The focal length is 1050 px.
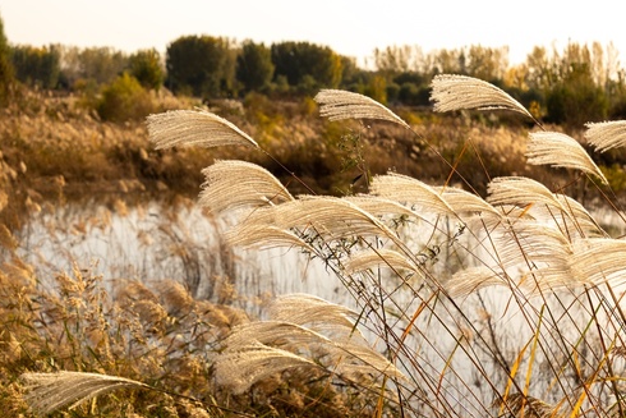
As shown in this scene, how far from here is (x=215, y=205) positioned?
2.55 meters

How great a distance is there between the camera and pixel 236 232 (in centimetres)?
247

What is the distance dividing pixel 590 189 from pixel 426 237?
21.6 ft

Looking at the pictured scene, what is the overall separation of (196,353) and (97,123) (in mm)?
15680

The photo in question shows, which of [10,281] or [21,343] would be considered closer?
[21,343]

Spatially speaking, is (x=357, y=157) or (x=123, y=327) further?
(x=123, y=327)

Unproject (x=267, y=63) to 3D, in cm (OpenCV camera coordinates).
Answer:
(-244, -785, 5674)

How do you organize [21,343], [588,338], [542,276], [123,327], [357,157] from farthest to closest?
[588,338]
[123,327]
[21,343]
[357,157]
[542,276]

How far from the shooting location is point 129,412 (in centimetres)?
300

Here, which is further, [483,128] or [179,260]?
[483,128]

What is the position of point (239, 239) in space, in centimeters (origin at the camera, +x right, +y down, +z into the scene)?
(-17, 7, 242)

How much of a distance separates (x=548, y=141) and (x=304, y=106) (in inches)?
1040

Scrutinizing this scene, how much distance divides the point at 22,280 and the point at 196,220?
3897 mm

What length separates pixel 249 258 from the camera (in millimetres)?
8328

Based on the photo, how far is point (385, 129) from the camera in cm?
1921

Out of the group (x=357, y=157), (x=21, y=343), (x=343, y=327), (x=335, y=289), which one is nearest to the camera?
(x=343, y=327)

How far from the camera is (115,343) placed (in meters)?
4.48

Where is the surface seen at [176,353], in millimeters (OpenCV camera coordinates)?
(-758, 805, 5865)

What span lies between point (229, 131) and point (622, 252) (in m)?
1.14

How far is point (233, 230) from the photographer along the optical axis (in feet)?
8.16

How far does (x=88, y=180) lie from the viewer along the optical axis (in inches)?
602

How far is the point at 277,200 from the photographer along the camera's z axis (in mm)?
3693

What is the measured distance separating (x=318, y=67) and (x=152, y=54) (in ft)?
80.2
